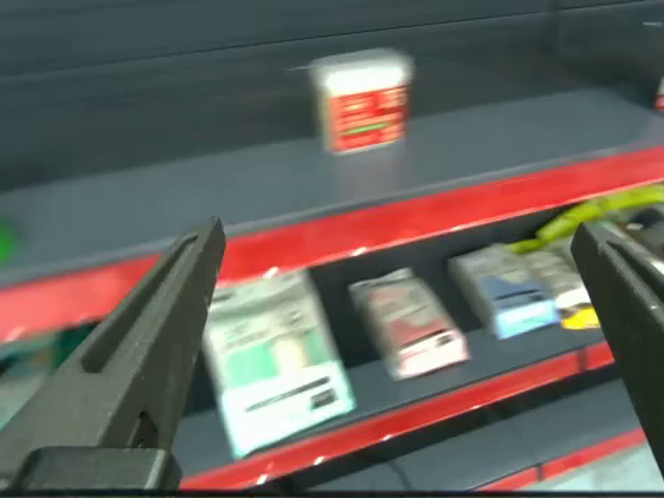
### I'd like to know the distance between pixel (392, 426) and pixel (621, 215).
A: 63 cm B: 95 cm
A

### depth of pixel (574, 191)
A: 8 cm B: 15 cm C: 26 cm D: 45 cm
D

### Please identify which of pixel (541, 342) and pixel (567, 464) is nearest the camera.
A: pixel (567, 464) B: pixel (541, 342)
B

